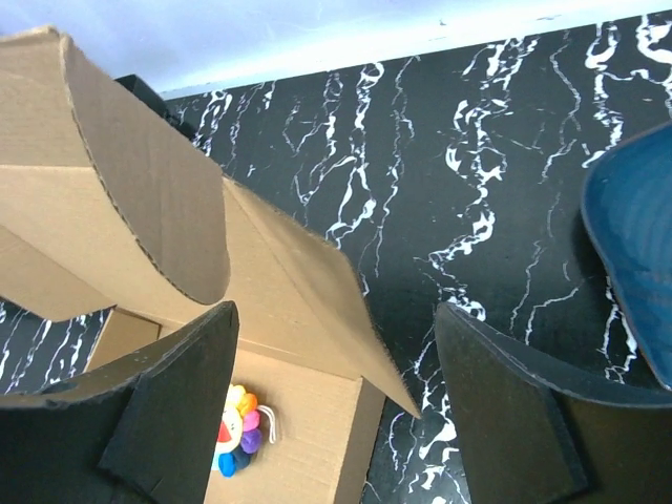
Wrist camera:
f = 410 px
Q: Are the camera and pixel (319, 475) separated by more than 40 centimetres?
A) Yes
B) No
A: B
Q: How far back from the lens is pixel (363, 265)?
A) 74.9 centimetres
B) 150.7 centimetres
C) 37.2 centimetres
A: C
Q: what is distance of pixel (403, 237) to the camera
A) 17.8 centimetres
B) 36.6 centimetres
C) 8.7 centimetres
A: B
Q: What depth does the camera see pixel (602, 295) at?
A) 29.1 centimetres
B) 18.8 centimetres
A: A
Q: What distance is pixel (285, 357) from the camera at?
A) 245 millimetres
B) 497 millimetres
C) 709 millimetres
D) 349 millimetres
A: D
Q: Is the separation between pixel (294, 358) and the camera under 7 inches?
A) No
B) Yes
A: A
